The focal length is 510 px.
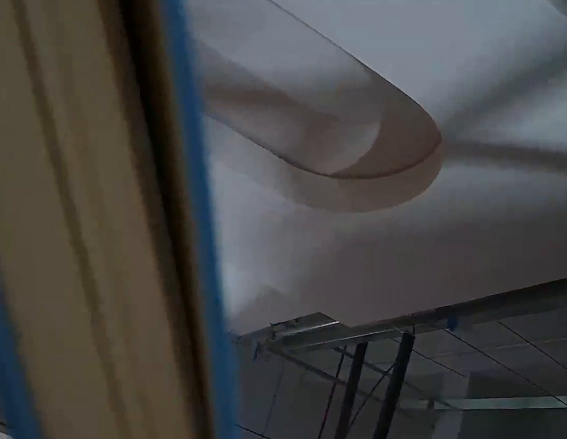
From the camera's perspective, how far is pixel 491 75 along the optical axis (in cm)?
155.6

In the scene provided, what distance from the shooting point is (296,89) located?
2.054 metres

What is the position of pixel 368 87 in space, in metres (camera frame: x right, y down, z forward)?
(0.310, -0.480, 1.963)

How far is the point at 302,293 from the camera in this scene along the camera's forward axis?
10.500 ft

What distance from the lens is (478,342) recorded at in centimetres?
409.6

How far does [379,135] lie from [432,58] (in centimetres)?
61.6

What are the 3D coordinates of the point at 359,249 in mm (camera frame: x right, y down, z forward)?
(379, 131, 2552)

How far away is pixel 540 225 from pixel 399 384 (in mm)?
1063

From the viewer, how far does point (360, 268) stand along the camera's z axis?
2.735m

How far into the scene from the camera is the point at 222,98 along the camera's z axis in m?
2.172

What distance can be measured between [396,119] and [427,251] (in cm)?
67.4

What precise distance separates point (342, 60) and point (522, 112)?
0.618 meters

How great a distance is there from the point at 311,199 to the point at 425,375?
3.331 metres

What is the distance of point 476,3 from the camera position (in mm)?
1379

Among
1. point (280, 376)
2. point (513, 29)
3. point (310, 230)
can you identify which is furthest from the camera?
point (280, 376)

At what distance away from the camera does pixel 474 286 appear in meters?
2.579

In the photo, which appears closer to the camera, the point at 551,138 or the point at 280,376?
the point at 551,138

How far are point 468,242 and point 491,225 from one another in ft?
0.539

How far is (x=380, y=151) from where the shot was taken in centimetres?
223.4

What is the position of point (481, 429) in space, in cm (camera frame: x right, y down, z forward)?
(188.9, 187.8, 461.6)

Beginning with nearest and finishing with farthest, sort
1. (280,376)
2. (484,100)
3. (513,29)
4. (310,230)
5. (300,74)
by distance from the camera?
(513,29) → (484,100) → (300,74) → (310,230) → (280,376)

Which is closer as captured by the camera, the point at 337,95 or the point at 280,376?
the point at 337,95

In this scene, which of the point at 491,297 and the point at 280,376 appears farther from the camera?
the point at 280,376
